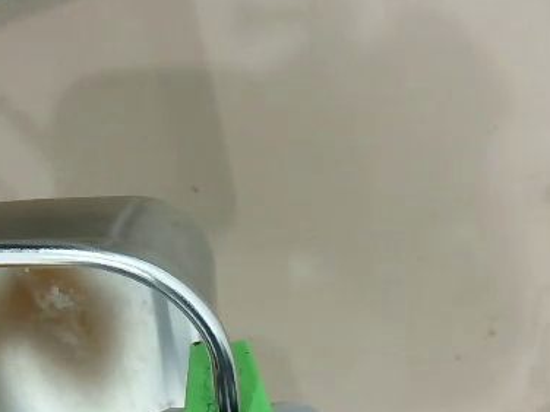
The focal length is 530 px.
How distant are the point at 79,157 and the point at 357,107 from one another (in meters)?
0.16

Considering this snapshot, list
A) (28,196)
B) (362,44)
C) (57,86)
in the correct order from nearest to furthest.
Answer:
(362,44) < (57,86) < (28,196)

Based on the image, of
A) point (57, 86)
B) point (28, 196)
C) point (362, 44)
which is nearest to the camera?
point (362, 44)

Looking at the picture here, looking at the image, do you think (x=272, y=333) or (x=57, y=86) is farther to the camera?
(x=272, y=333)

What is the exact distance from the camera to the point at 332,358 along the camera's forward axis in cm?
31.8

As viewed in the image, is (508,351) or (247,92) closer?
(247,92)

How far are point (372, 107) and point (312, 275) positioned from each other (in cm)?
10.1

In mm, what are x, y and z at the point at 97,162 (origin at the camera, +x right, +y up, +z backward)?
(-102, 26, -297)

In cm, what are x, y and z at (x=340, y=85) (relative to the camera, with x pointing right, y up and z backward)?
(3.4, 6.3, -27.1)

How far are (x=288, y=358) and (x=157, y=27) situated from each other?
211 millimetres

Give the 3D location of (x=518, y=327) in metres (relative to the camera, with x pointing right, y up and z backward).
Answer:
(0.151, -0.072, -0.298)

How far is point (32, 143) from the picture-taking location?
297 millimetres

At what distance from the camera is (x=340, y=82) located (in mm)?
271

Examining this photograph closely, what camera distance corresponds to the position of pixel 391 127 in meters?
0.28

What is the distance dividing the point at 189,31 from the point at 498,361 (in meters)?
0.27

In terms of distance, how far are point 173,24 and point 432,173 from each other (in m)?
0.16

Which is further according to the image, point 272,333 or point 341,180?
point 272,333

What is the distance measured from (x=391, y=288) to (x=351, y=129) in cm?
9.4

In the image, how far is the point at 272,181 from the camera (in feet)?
0.95

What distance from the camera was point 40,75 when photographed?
285 millimetres

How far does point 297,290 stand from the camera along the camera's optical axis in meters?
0.31

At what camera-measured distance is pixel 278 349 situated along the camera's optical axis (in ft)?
1.05

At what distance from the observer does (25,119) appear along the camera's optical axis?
0.29 metres
